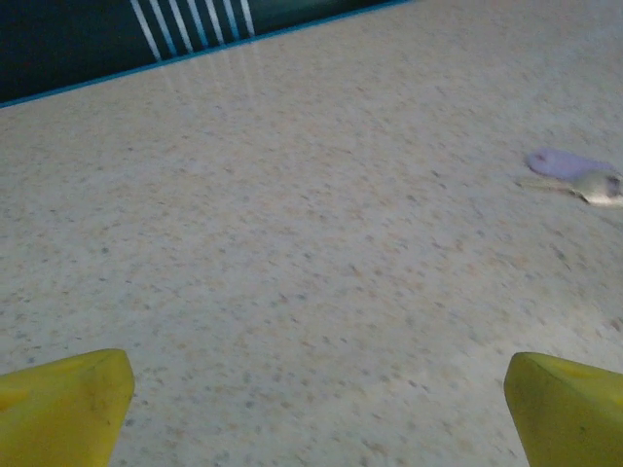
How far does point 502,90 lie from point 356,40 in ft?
0.522

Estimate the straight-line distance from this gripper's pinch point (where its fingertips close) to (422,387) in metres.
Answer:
0.085

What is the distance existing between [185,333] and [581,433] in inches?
6.51

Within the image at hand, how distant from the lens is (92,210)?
26.0cm

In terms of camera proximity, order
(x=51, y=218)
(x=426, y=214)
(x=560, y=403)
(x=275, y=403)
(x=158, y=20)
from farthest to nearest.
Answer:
(x=158, y=20), (x=51, y=218), (x=426, y=214), (x=275, y=403), (x=560, y=403)

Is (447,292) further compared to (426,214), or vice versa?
(426,214)

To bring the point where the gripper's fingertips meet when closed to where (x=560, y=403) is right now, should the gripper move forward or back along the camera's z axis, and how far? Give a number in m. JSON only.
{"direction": "back", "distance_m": 0.020}

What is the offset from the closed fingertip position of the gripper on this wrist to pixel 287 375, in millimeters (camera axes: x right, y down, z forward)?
(-12, 29, 76)

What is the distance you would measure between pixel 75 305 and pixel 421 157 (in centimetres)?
22.7

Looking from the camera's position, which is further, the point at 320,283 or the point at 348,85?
the point at 348,85

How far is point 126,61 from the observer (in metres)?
0.424

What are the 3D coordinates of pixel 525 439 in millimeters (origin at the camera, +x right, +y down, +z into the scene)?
(49, 47, 85)

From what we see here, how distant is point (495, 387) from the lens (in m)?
0.154

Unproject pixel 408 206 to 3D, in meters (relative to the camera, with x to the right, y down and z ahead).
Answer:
(0.057, -0.016, 0.224)

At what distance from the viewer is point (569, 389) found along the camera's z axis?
7.1 centimetres

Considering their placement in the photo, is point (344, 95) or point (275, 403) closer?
point (275, 403)

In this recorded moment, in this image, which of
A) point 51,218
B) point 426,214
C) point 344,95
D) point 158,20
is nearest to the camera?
point 426,214

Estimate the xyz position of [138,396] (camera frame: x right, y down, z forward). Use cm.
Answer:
(-7.9, 7.4, 17.1)

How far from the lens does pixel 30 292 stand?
0.718 ft

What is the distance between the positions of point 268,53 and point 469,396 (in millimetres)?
357

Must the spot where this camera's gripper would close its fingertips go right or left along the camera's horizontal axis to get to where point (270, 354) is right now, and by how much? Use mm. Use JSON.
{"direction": "left", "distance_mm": 20}

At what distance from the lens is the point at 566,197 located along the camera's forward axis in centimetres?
21.4

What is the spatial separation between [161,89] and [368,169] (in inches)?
9.27

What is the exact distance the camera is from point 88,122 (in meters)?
0.341

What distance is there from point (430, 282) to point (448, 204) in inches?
2.21

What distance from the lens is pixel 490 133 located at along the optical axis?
0.258 meters

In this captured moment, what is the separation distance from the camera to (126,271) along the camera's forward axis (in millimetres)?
220
